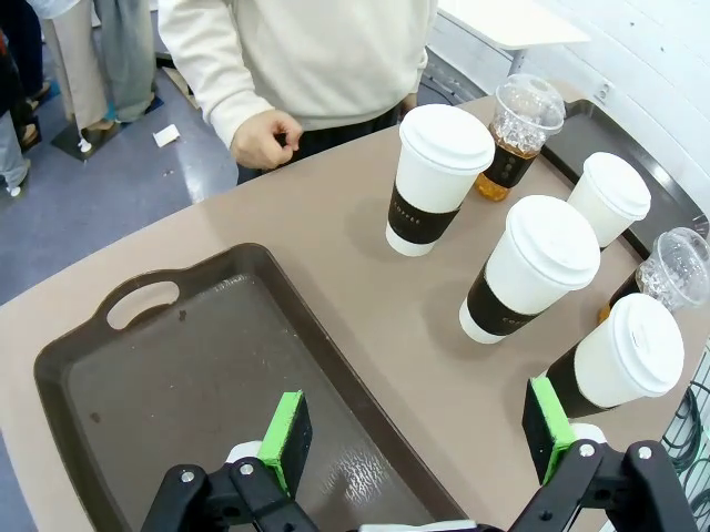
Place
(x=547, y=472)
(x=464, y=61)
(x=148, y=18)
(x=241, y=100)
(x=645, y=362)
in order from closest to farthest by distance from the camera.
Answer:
(x=547, y=472)
(x=645, y=362)
(x=241, y=100)
(x=148, y=18)
(x=464, y=61)

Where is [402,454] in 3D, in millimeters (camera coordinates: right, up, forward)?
(42, -162, 330)

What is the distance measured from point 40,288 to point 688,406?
2109mm

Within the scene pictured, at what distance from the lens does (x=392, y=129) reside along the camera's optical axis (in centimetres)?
57.8

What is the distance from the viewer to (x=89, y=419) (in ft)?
1.029

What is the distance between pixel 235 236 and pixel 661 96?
172.6cm

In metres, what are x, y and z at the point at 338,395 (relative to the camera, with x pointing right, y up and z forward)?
(-0.015, -0.116, 0.367)

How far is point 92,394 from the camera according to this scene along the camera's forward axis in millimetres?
327

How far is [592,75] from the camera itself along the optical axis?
4.735 ft

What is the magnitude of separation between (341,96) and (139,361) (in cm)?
48.2

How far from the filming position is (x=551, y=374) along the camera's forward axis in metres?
0.355

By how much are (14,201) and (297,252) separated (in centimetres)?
185.8

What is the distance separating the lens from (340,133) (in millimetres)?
689

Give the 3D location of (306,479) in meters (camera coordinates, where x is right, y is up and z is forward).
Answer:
(-0.043, -0.184, 0.323)

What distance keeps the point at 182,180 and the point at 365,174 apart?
52.11 inches

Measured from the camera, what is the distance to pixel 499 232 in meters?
0.501

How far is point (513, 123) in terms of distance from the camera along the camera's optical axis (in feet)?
1.362

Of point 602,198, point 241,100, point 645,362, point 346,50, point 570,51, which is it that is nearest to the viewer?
point 645,362

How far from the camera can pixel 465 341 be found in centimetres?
41.5

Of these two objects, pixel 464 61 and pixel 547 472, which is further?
pixel 464 61

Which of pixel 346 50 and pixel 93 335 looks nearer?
pixel 93 335

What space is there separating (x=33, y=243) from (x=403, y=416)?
1.713 meters
